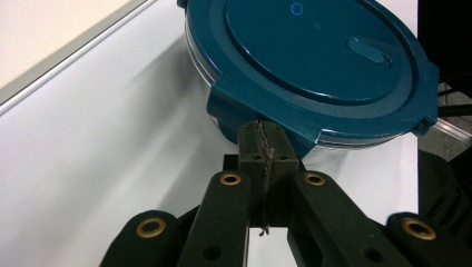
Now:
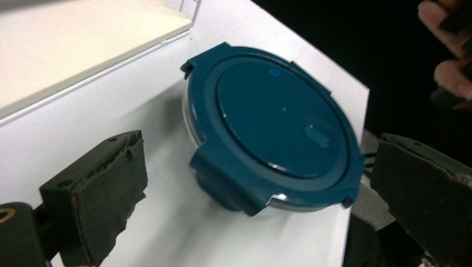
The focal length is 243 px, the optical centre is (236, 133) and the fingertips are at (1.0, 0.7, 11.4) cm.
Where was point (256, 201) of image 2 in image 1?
[302, 140]
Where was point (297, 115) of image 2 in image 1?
[336, 28]
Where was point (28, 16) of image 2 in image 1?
out of view
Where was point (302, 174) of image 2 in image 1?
[356, 98]
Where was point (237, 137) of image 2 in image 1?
[261, 65]
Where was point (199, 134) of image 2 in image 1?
[213, 71]
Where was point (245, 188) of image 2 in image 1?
[283, 125]
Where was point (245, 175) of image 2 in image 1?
[279, 110]
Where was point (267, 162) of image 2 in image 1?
[306, 90]
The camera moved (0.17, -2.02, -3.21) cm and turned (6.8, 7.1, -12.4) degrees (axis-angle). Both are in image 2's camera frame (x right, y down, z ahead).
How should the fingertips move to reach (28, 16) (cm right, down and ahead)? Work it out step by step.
Same point in image 1: out of view, so can't triangulate
Depth by eye ≈ 20.1 cm
Right of the camera ≈ -17.4 cm
Down from the camera ≈ -9.9 cm
Offset = (right, down, depth) - fingertips = (-17.4, -9.9, 20.1) - (1.0, 0.7, 11.4) = (-18.4, -10.6, 8.7) cm
Between the fingers? no
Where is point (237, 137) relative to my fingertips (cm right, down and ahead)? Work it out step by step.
Same point in image 1: (261, 65)
Lens distortion: small
Corrected for the turn = (261, 65) rotated by (-6.8, -7.1, 12.4) degrees = (241, 99)
Disparity in y = 99 - 137 = -38 px
Pixels from centre = 99 - 133 = -34 px
Depth = (focal length × move down - pixels from centre × move ahead) / disparity = (243 × (-2.02) - (-34) × (-3.21)) / (-38) = (-490.86 - 109.14) / (-38) = -600 / (-38) = 15.8 cm
Right of the camera = (x - centre x) × depth / focal length = (237 - 236) × 15.8 / 243 = 0.1 cm
Down from the camera = (y - centre y) × depth / focal length = (137 - 133) × 15.8 / 243 = 0.3 cm
Offset = (right, down, depth) - fingertips = (0.1, 0.3, 15.8) - (1.0, 0.7, 11.4) = (-0.9, -0.4, 4.4) cm
Between the fingers? no
